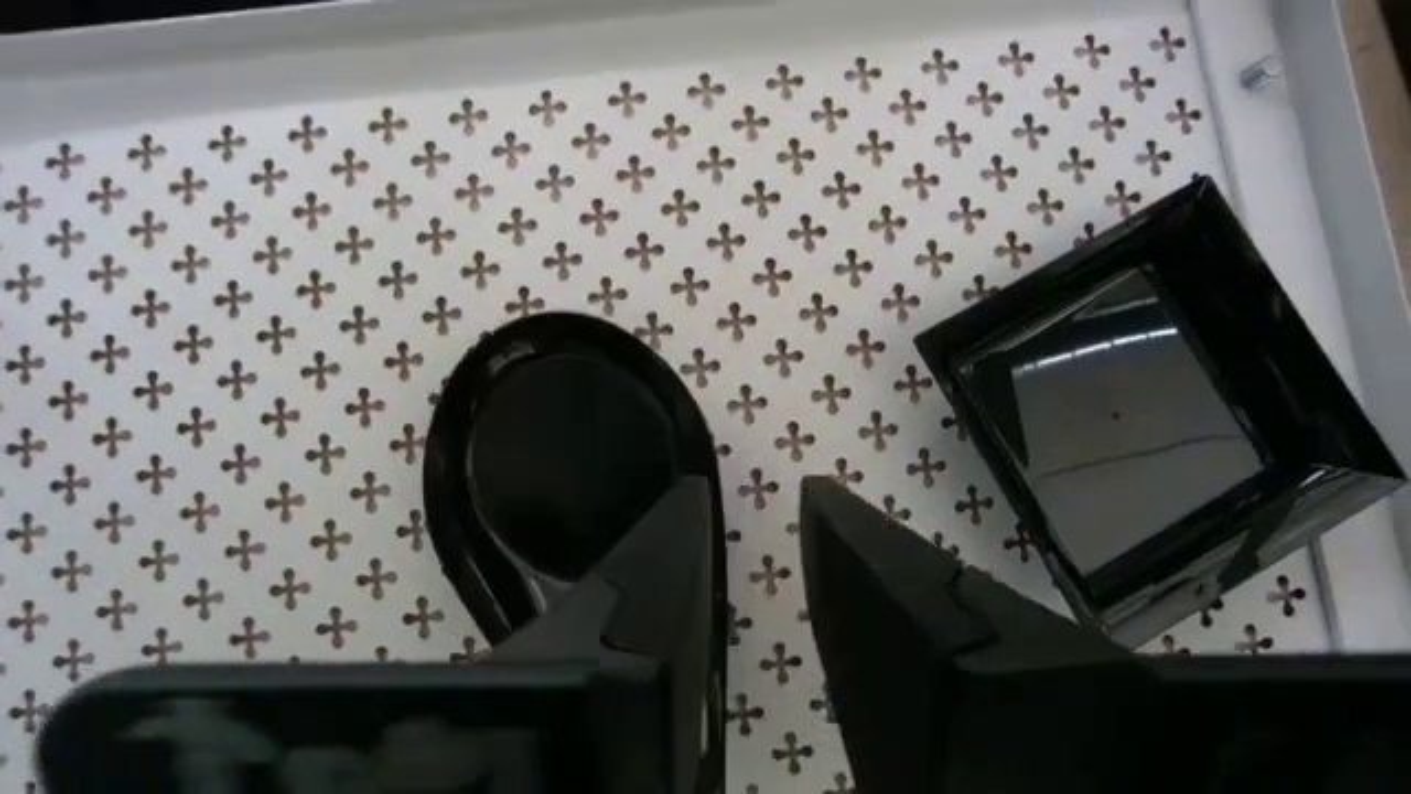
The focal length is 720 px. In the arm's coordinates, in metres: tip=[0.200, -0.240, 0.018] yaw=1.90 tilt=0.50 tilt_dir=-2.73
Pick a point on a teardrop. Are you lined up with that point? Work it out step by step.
Teardrop: pixel (561, 477)
Where the gripper would land: (764, 512)
Error right in the image ≈ -0.038 m
Error up in the image ≈ 0.007 m
Image right, in the arm's axes = (cos(yaw), sin(yaw)) = (cos(1.90), sin(1.90)) = (-0.323, 0.946)
Image up, in the arm's axes = (-sin(yaw), cos(yaw)) = (-0.946, -0.323)
Move = error right · image right + error up · image up = -0.038 · (-0.323, 0.946) + 0.007 · (-0.946, -0.323) = (0.006, -0.038) m
Target = tip + move = (0.200, -0.240) + (0.006, -0.038) = (0.206, -0.278) m
Distance to move = √(0.006² + (-0.038)²) = 0.038 m
Lined up (within 0.02 m)? 0.038 ≥ 0.02, so no
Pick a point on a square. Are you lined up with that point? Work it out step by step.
Square: pixel (1158, 431)
Where the gripper would land: (764, 512)
Error right in the image ≈ 0.073 m
Error up in the image ≈ 0.015 m
Image right, in the arm's axes = (cos(yaw), sin(yaw)) = (cos(1.90), sin(1.90)) = (-0.323, 0.946)
Image up, in the arm's axes = (-sin(yaw), cos(yaw)) = (-0.946, -0.323)
Move = error right · image right + error up · image up = 0.073 · (-0.323, 0.946) + 0.015 · (-0.946, -0.323) = (-0.038, 0.064) m
Target = tip + move = (0.200, -0.240) + (-0.038, 0.064) = (0.162, -0.176) m
Distance to move = √((-0.038)² + 0.064²) = 0.074 m
Lined up (within 0.02 m)? 0.074 ≥ 0.02, so no
